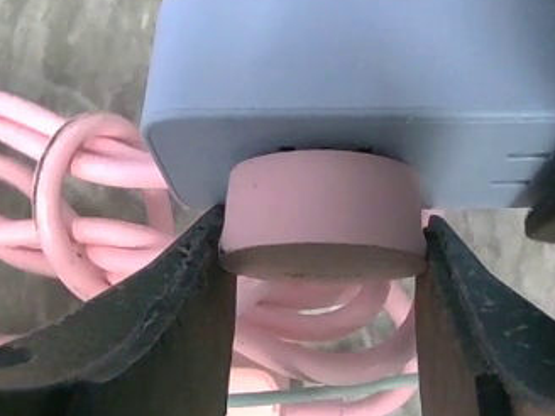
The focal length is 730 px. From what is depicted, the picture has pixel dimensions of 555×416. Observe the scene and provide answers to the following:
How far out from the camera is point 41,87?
0.838ft

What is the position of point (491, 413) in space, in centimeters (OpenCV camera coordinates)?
(1.9, 1.8, 6.4)

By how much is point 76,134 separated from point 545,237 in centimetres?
12.4

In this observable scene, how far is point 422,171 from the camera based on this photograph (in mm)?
124

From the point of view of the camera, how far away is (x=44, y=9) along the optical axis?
9.90 inches

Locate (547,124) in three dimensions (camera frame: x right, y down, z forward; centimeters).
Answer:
(4.2, -1.3, 10.9)

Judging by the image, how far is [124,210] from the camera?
25.6 centimetres

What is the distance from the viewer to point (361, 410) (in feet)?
0.777

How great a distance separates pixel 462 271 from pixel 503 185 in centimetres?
2.9

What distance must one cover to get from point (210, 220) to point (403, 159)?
0.038 meters

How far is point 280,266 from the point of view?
12.4 centimetres

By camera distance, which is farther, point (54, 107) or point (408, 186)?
point (54, 107)

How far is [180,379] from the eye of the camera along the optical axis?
100mm

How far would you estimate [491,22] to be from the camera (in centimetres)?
11.3

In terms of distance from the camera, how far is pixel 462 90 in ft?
0.357

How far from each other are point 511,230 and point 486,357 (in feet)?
0.564

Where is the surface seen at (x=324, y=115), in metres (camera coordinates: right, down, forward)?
(0.007, -0.014, 0.110)

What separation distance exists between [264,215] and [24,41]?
17.3 cm
